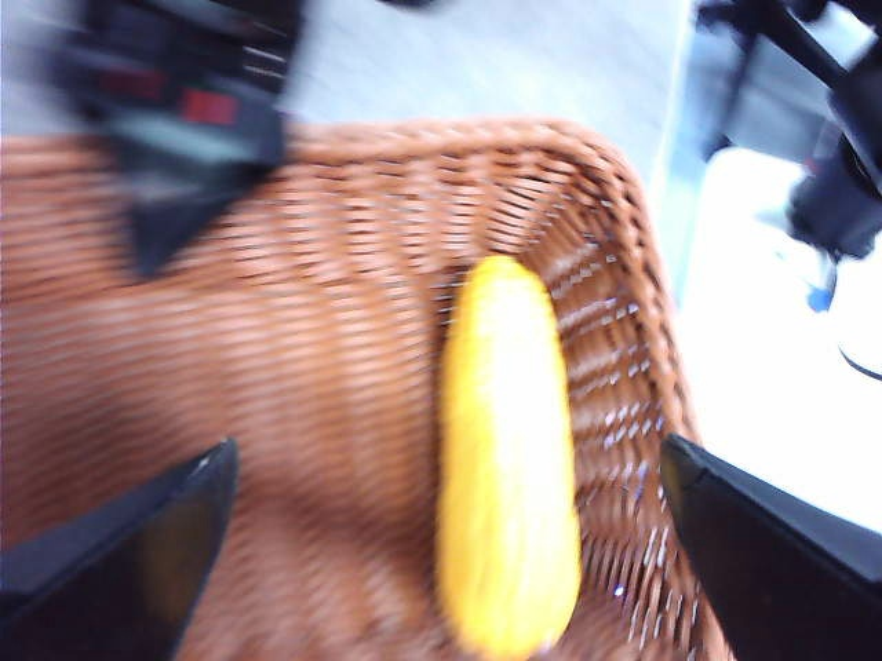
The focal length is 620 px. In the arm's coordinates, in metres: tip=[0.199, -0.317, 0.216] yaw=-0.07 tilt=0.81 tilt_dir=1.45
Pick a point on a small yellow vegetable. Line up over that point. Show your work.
Small yellow vegetable: pixel (509, 470)
Spot straight below the gripper: (429, 561)
Offset right in the image ≈ 0.028 m
Offset up in the image ≈ 0.023 m
Image right, in the arm's axes = (cos(yaw), sin(yaw)) = (cos(-0.07), sin(-0.07)) = (0.998, -0.070)
Image up, in the arm's axes = (-sin(yaw), cos(yaw)) = (0.070, 0.998)
Move = offset right × image right + offset up × image up = 0.028 × (0.998, -0.070) + 0.023 × (0.070, 0.998) = (0.030, 0.021) m
New position = tip + move = (0.199, -0.317) + (0.030, 0.021) = (0.229, -0.296) m
Length of the move = √(0.030² + 0.021²) = 0.037 m
Already lined up (within 0.02 m)? 0.037 ≥ 0.02, so no
